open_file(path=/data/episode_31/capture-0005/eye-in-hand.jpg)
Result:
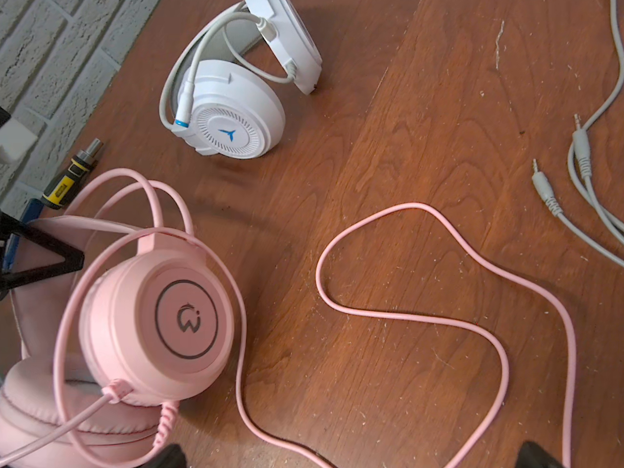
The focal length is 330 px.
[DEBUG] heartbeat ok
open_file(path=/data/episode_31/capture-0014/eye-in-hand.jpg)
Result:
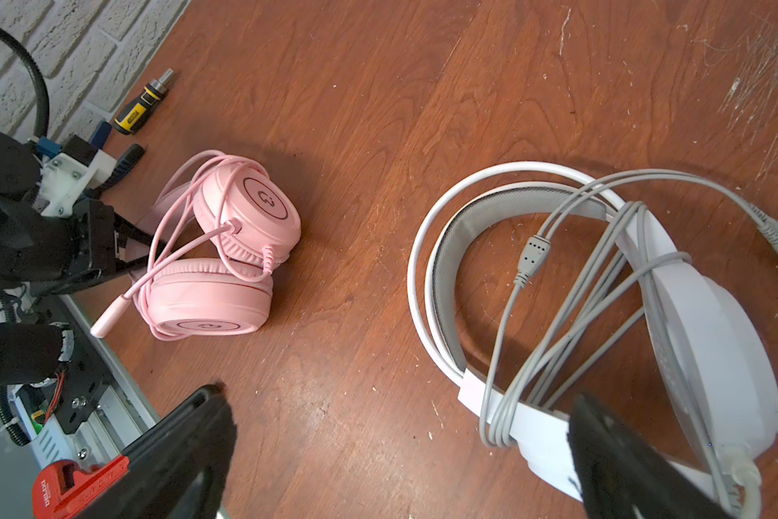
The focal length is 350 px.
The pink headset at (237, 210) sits 25.2 centimetres from the gripper's fingertips.
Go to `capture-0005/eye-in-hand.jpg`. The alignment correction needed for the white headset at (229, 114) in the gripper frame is 10.5 centimetres left and 7.3 centimetres up.
